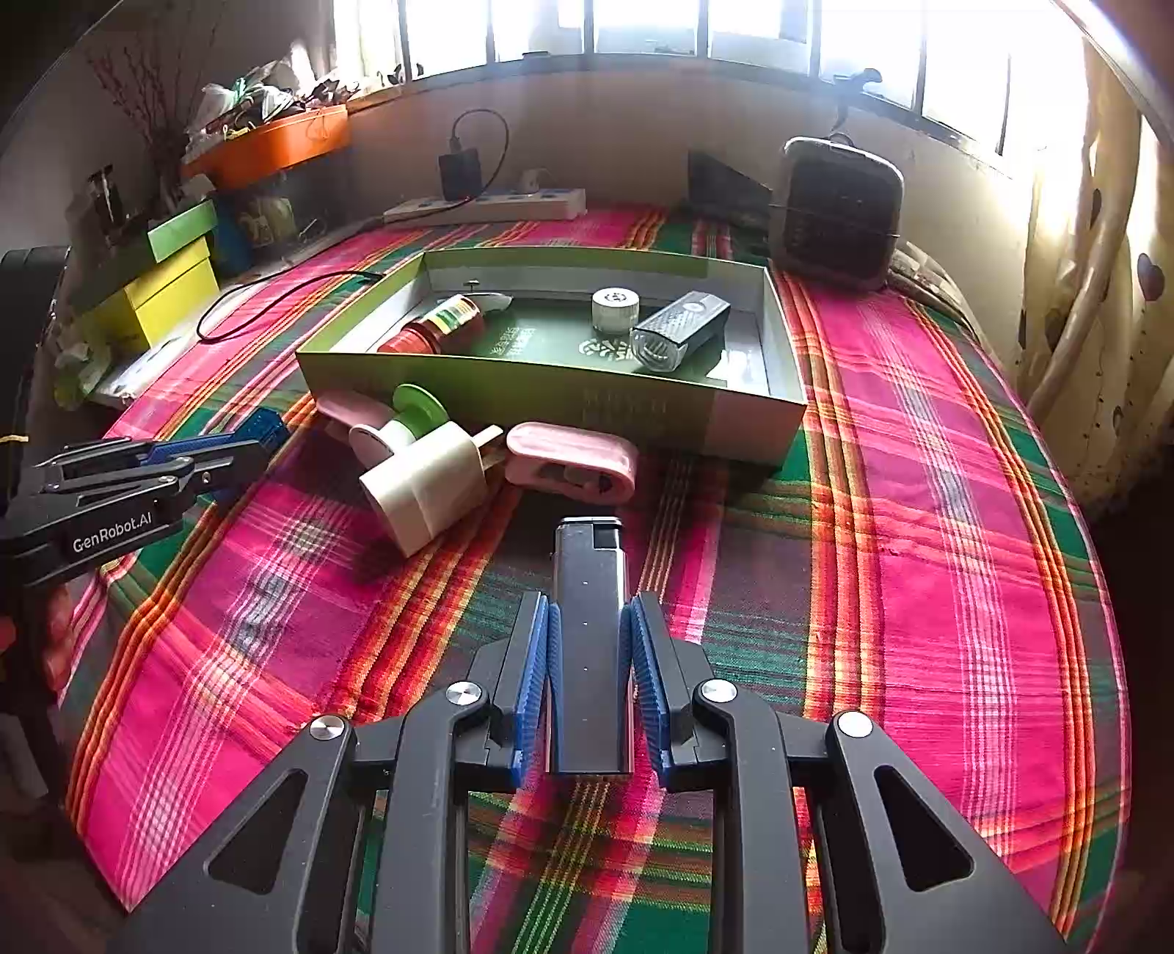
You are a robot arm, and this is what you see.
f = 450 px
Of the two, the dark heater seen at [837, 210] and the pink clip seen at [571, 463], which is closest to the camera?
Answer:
The pink clip is the nearer one.
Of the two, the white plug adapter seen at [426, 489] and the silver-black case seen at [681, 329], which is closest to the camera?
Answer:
The white plug adapter is the nearer one.
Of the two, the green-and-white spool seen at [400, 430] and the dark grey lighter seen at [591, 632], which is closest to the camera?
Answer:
The dark grey lighter is the nearer one.
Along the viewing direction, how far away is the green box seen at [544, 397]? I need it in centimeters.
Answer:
I'd say 18.0 centimeters.
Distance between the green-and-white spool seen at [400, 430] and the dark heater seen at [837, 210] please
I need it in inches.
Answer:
The distance is about 14.6 inches.
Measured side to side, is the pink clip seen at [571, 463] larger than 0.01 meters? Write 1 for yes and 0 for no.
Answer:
1
